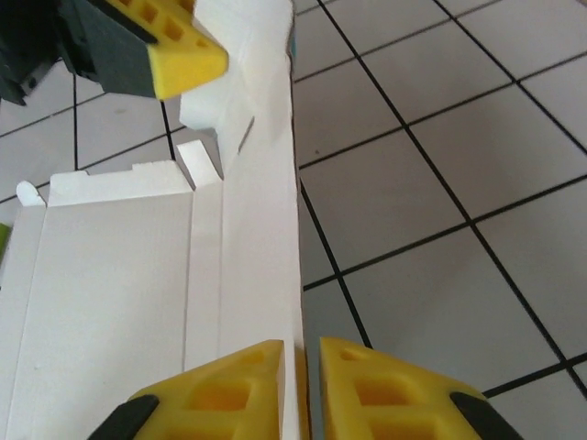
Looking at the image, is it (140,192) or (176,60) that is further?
(140,192)

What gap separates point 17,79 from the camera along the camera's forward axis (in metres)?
0.166

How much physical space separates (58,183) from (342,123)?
0.244 m

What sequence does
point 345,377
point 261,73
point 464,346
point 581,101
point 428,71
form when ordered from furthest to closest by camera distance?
1. point 428,71
2. point 581,101
3. point 464,346
4. point 261,73
5. point 345,377

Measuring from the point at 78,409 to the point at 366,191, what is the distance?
249 millimetres

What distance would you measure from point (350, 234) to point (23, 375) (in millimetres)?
247

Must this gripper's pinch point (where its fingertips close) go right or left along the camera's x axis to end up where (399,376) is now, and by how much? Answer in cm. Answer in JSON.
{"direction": "right", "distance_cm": 1.8}

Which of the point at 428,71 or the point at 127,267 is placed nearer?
the point at 127,267

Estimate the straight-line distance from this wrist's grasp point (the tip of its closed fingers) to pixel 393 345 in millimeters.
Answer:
154

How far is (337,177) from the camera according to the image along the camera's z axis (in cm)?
29.3

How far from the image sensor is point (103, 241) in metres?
0.291

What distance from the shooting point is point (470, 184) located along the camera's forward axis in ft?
0.876

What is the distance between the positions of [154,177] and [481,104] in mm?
273

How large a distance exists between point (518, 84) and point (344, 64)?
0.153 metres

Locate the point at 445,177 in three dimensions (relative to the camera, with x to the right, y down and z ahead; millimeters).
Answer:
(115, -35, 274)

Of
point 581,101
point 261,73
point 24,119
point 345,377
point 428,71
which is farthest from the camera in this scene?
point 24,119

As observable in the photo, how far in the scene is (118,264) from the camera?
0.926 ft

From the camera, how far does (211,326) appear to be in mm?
249

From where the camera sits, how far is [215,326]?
248 mm

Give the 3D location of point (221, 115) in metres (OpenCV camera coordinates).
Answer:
(-0.046, -0.069, 0.230)

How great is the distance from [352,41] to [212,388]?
37.2 centimetres

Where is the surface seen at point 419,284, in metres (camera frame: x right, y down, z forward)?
(0.085, 0.041, 0.242)

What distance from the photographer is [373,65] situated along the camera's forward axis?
0.342m

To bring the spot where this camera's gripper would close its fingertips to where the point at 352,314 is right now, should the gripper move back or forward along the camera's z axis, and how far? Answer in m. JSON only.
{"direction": "forward", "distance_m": 0.149}

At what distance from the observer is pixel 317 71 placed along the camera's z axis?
13.91 inches

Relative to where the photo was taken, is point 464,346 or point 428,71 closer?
point 464,346

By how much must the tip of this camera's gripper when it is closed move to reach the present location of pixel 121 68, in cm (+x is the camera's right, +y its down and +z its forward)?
(-8.6, -11.0, 8.2)
